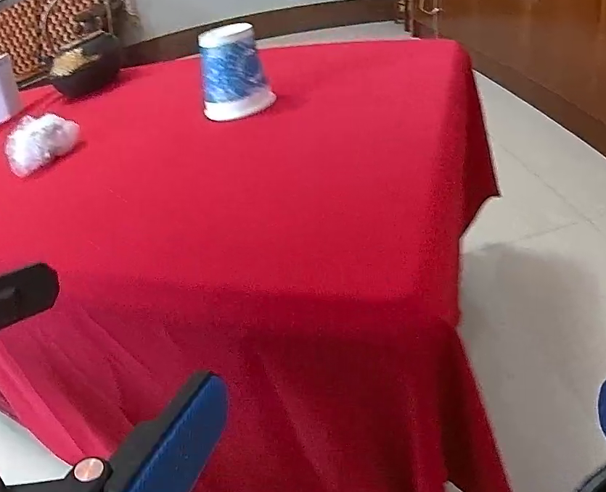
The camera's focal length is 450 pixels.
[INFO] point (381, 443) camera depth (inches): 11
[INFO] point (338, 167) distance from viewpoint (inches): 12
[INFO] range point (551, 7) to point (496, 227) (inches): 32
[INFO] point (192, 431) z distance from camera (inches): 4
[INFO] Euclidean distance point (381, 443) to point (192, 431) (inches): 8
